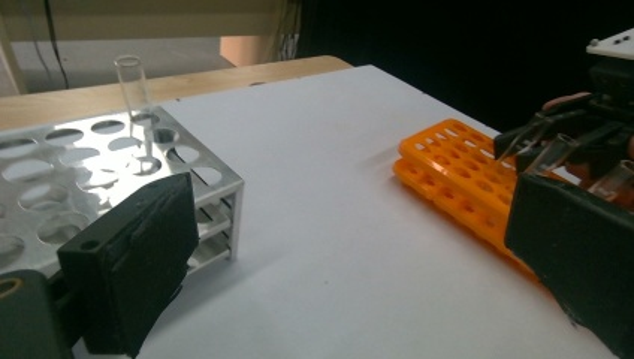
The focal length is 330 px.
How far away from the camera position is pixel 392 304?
23.5 centimetres

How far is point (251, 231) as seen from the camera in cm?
26.0

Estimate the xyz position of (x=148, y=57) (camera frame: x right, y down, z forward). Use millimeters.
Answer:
(-1045, -759, 2008)

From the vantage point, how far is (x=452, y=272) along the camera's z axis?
0.887 feet

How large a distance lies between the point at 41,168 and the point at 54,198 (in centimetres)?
2.5

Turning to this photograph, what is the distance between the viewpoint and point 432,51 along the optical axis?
1160 mm

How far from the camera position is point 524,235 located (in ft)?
0.284

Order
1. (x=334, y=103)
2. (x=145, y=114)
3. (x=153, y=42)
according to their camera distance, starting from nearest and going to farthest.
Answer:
(x=145, y=114), (x=334, y=103), (x=153, y=42)

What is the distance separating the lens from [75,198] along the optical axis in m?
0.156

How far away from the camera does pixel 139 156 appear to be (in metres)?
0.189

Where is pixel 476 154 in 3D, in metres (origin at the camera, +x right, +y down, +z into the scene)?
(0.166, -0.026, 0.337)

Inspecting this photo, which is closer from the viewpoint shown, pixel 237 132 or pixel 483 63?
pixel 237 132

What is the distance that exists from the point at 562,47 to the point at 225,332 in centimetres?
107.9

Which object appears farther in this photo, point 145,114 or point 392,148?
point 392,148

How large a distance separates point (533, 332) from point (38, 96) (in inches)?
21.30

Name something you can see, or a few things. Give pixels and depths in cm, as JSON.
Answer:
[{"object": "metal rack", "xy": [68, 172], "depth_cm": 16.7}]

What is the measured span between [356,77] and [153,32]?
1.247 metres

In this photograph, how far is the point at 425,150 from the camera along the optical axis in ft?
1.086
